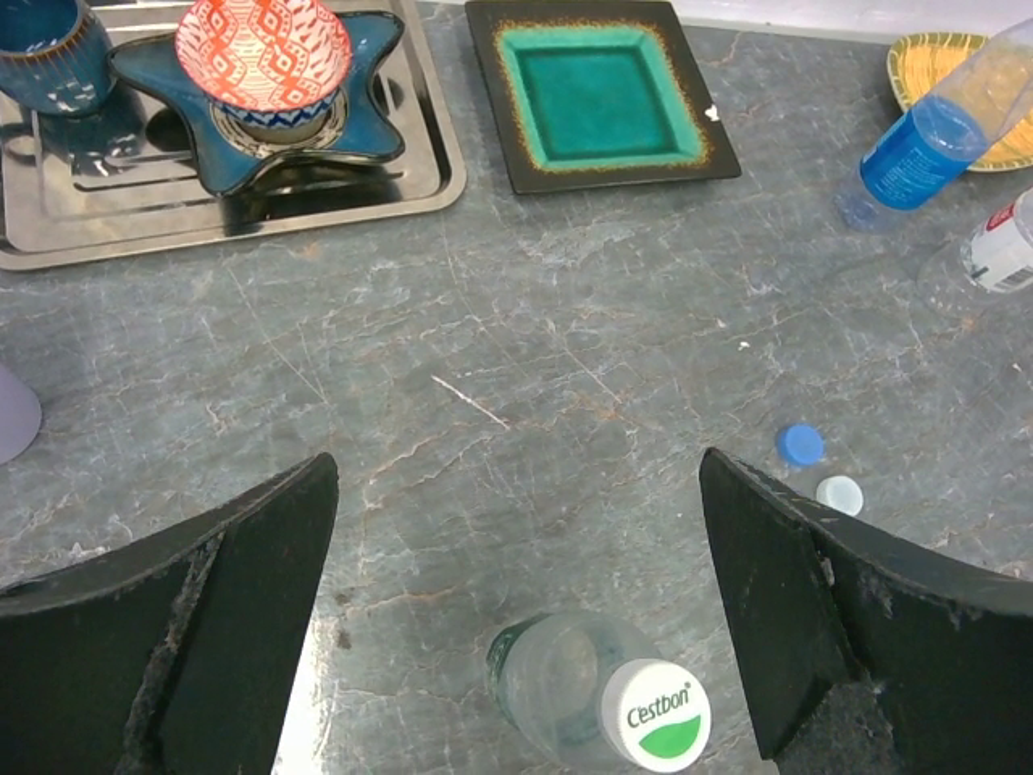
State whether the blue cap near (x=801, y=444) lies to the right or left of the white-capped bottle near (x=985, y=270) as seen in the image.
left
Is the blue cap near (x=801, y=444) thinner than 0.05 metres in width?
yes
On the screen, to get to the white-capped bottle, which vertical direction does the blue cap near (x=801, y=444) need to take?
up
